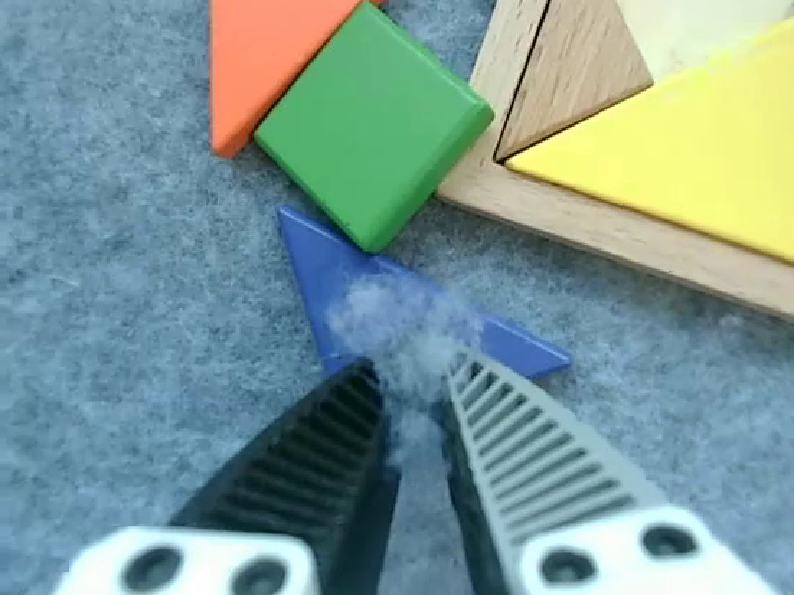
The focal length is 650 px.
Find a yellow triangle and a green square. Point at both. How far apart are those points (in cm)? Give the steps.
Yellow triangle: pixel (760, 149), depth ≈ 12.4 cm
Green square: pixel (376, 120), depth ≈ 12.1 cm
Gap across the image ≈ 7.2 cm
Depth gap = 12.4 - 12.1 = 0.3 cm
Straight-line distance = sqrt(gap across the image^2 + depth gap^2) = sqrt(7.2^2 + 0.3^2) = 7.2 cm
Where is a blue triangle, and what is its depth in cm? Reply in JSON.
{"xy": [327, 262], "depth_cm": 12.5}
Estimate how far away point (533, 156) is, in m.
0.125
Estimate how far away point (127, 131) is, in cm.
13.6
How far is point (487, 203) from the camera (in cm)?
12.5
